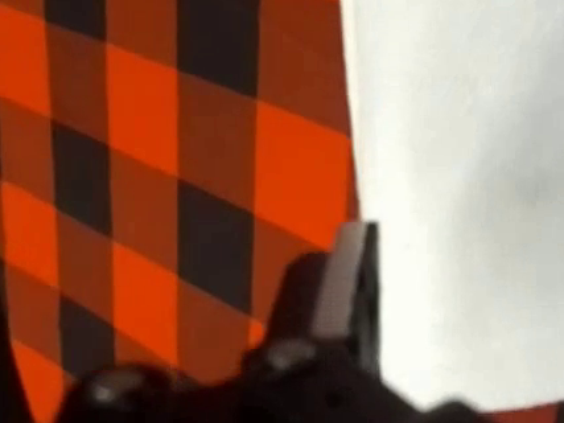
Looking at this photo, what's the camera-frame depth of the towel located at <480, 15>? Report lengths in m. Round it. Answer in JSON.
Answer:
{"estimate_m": 0.19}
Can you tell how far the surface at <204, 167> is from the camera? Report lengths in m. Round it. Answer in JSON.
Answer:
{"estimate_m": 0.36}
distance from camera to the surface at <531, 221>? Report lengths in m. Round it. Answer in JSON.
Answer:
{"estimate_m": 0.20}
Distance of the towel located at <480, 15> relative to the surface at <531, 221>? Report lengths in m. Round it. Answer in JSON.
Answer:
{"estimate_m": 0.05}
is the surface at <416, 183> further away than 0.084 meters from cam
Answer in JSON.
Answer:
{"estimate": true}
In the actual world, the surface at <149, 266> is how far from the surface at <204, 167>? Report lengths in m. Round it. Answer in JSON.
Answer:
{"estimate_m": 0.06}
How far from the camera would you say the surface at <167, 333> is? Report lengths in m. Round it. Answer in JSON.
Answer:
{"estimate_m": 0.41}
